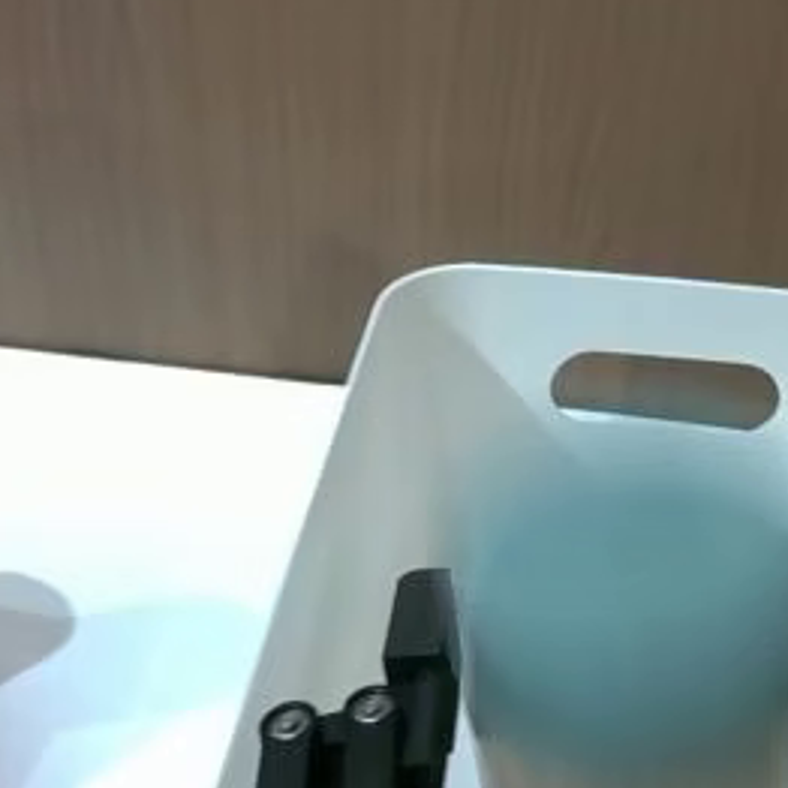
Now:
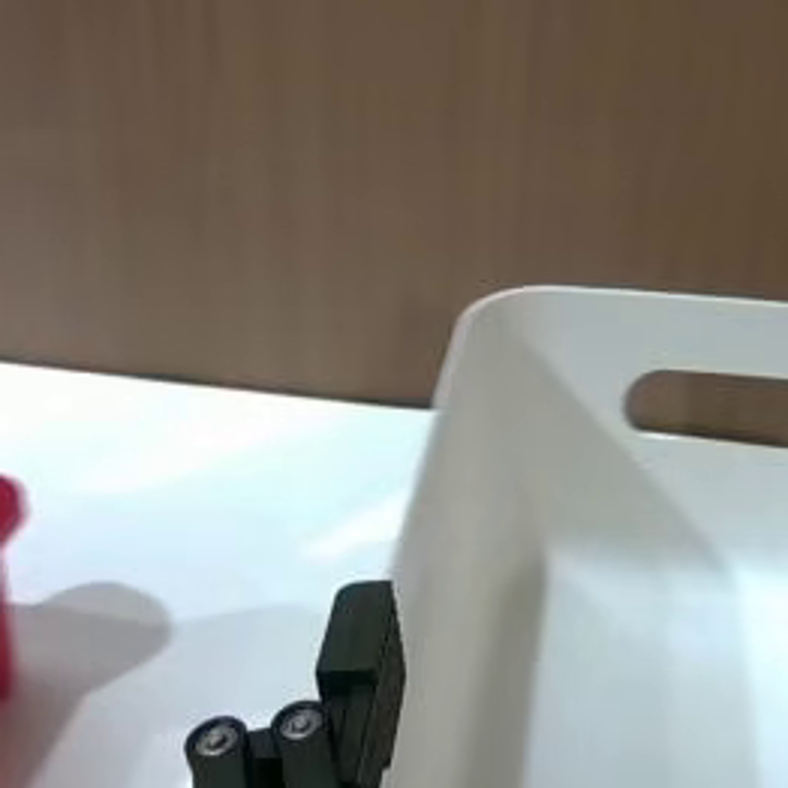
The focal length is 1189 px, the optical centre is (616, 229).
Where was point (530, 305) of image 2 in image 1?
[453, 283]
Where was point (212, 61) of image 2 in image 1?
[119, 22]
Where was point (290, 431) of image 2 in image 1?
[208, 409]
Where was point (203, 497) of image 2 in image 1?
[113, 480]
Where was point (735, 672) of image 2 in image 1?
hidden
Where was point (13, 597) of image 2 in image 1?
out of view
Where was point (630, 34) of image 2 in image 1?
out of view
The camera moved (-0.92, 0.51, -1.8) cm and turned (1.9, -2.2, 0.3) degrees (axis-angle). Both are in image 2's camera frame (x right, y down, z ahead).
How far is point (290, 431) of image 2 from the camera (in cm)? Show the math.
Match in image 1: (208, 409)
Lens distortion: small
With the camera's turn undone = (208, 409) rotated by (-1.9, 2.2, -0.3) degrees = (257, 449)
Parallax in x = 257 - 290 = -33 px
Pixels from centre = 257 - 616 = -359 px
Depth = (focal length · move right - pixels from centre · move ahead) / parallax = (1189 · (-0.92) - (-359) · (-1.8)) / (-33) = (-1093.88 - 646.2) / (-33) = -1740.08 / (-33) = 52.7 cm
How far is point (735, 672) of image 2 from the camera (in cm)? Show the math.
Match in image 1: hidden, so can't triangulate
Depth ≈ 40.6 cm
